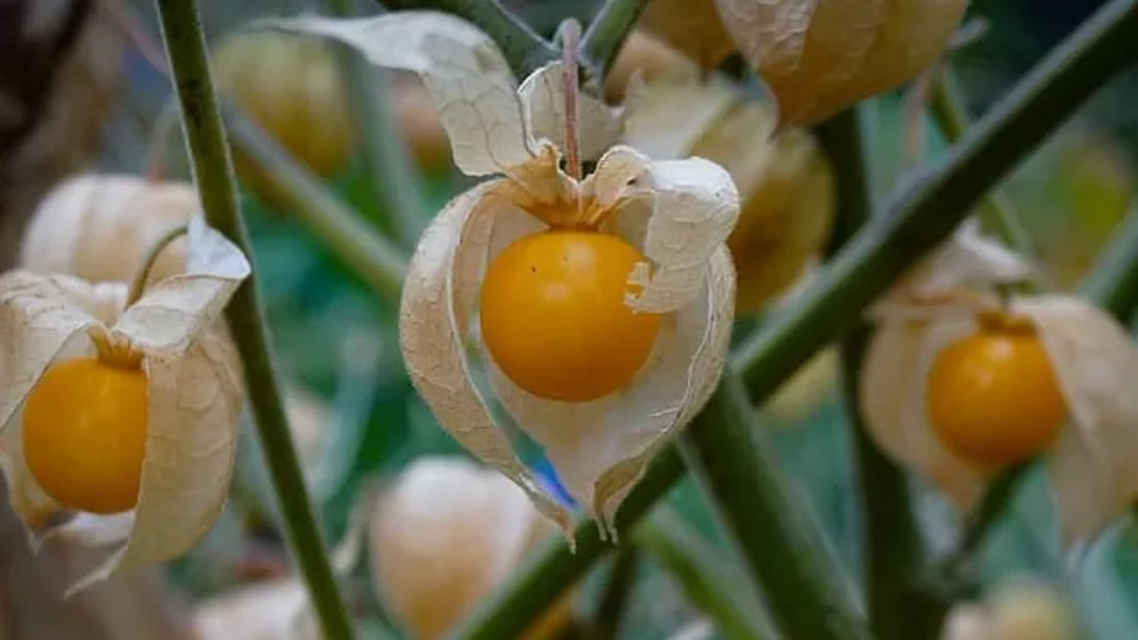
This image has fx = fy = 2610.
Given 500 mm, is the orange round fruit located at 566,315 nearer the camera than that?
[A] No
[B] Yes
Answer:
[B]
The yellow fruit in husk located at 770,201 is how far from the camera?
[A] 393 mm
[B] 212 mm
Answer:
[A]
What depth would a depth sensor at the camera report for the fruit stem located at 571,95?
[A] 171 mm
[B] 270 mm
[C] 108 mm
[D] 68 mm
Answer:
[B]
